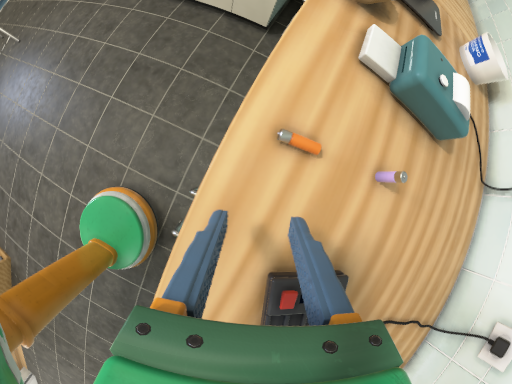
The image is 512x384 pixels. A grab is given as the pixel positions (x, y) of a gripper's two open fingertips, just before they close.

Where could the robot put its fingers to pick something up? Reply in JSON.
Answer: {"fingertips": [[293, 157], [301, 128]]}

